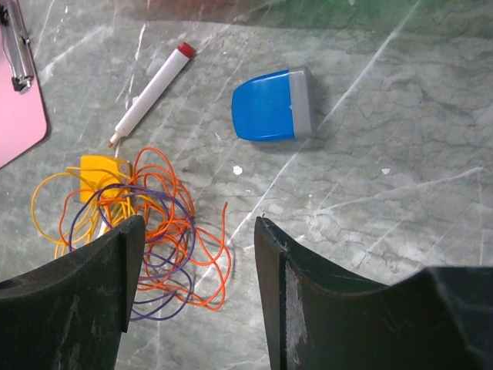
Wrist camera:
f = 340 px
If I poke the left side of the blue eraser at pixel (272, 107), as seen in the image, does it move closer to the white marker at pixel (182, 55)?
No
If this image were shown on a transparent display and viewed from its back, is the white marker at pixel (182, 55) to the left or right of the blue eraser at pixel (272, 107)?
Right
